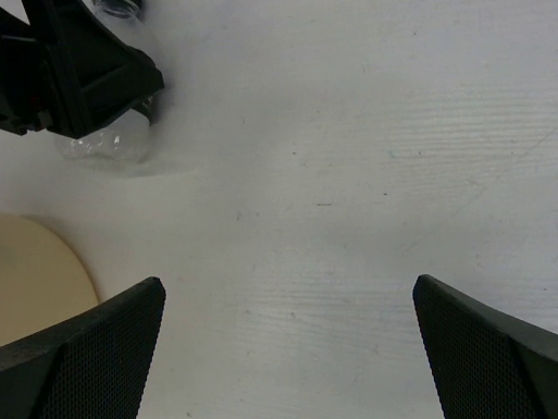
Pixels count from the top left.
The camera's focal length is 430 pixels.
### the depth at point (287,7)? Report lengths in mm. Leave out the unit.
281

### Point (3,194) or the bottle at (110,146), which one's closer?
bottle at (110,146)

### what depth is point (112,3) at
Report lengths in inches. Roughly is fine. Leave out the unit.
11

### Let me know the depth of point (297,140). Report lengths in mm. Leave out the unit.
281

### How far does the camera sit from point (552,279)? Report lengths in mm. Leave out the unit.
223

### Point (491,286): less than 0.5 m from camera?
Yes.

